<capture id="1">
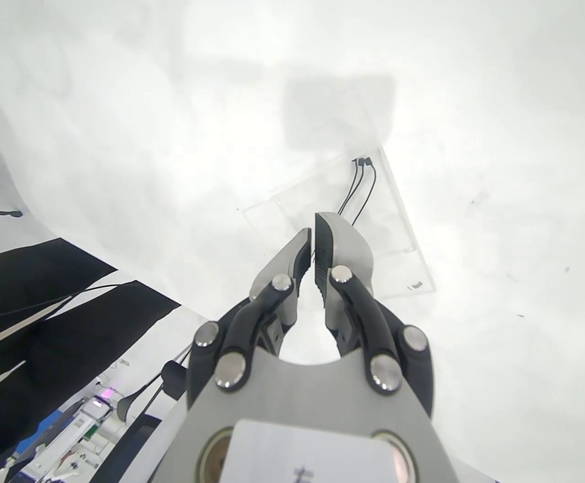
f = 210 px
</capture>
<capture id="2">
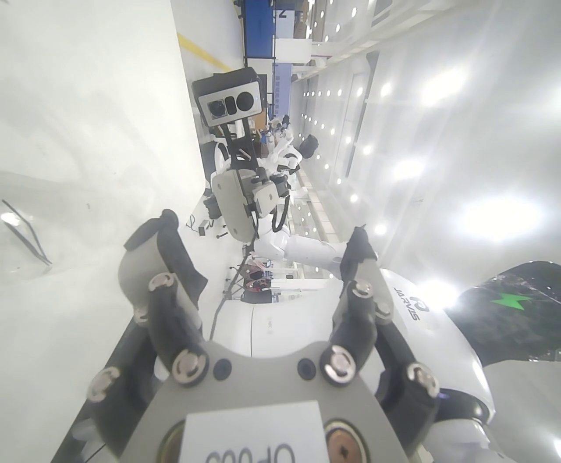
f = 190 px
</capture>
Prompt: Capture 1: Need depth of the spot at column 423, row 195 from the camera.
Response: About 5.4 inches

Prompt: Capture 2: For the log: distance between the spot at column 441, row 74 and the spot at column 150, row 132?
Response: About 225.7 inches

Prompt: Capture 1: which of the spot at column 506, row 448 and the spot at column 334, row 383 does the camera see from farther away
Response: The spot at column 506, row 448

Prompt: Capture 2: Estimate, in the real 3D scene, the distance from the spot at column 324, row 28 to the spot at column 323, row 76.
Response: About 49.6 inches

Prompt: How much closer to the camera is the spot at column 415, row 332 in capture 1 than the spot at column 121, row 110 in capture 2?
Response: 10.5 inches

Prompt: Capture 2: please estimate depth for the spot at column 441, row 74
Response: About 151.1 inches

